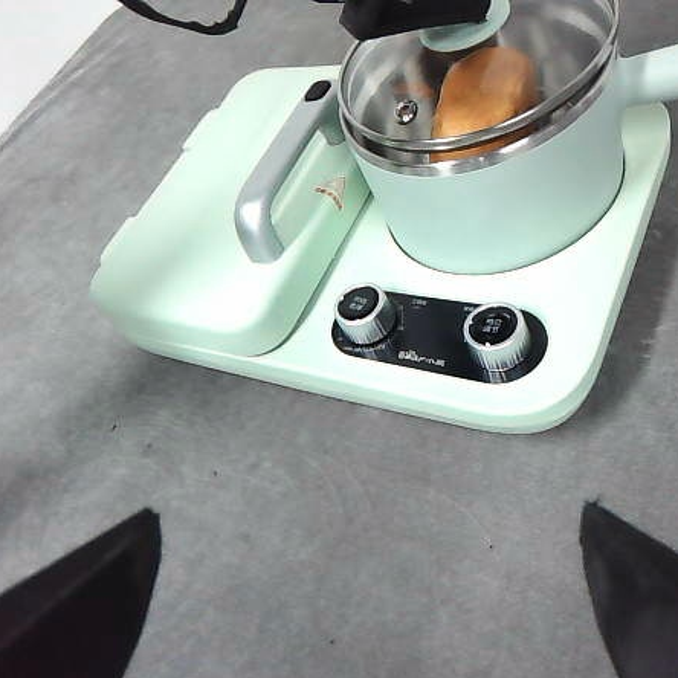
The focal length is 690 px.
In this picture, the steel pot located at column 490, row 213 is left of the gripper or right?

right

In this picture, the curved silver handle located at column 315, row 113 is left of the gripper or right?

left

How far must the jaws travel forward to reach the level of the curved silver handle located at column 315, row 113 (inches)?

14.5 inches

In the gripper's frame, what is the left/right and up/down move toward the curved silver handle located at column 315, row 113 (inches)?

1.4 inches to the left, 2.4 inches up

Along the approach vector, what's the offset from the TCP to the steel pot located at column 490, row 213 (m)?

0.269 metres

